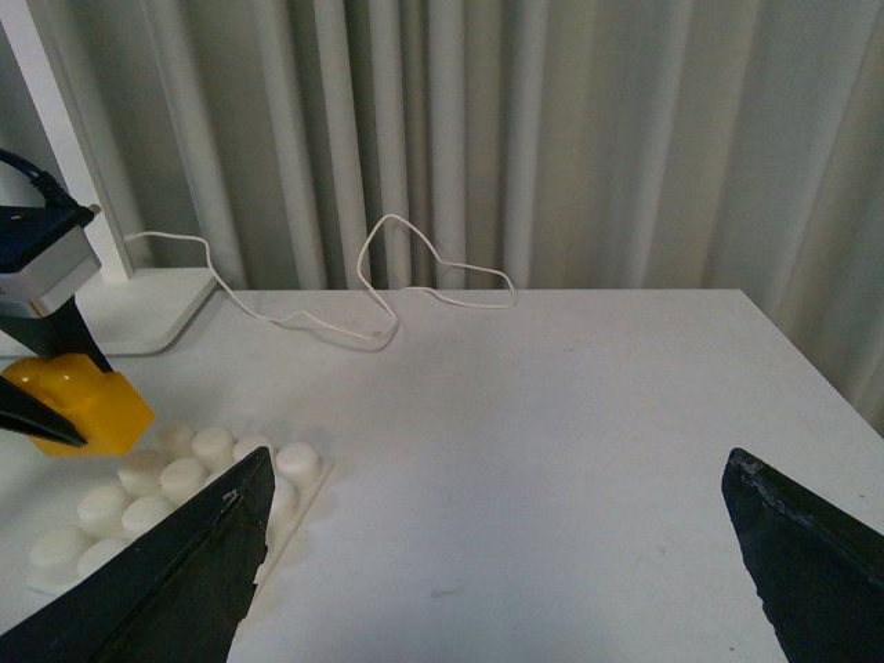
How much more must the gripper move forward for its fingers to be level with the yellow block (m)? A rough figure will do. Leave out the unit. 0.15
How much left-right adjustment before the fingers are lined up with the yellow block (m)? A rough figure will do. left by 0.18
